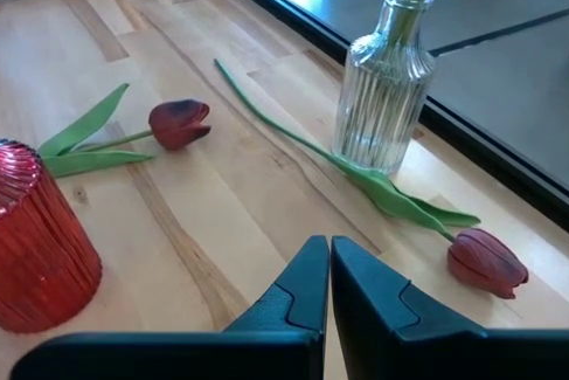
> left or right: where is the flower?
left
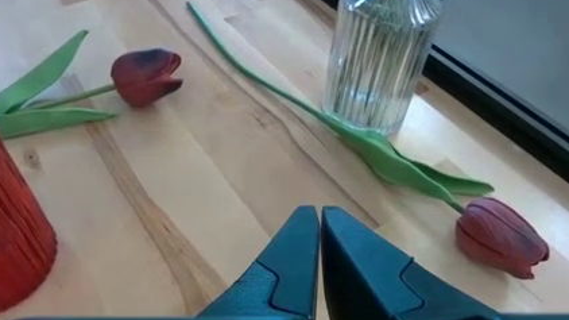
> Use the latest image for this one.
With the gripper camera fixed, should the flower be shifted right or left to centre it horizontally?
right
